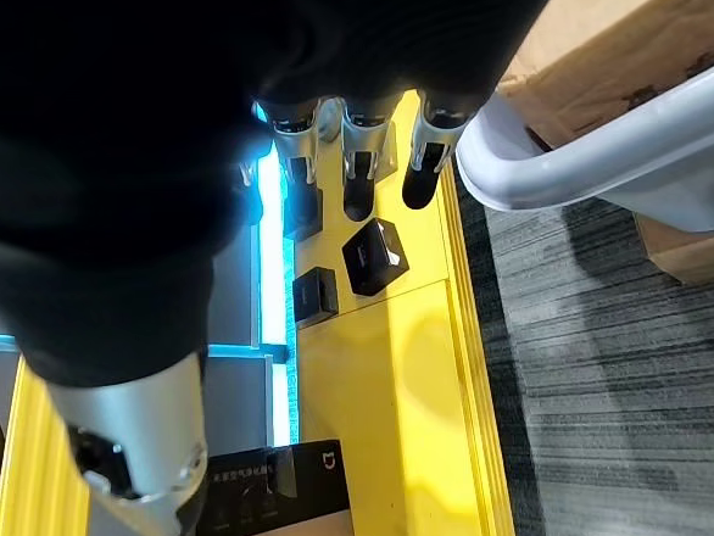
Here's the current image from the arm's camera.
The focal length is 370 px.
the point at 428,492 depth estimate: 20 inches.
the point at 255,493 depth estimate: 20 inches.
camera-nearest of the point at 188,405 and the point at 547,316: The point at 188,405.
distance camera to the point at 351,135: 5 inches.
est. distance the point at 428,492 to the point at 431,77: 23 inches.
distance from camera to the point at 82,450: 3 inches.
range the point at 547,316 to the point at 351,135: 28 inches.
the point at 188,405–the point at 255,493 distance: 21 inches.
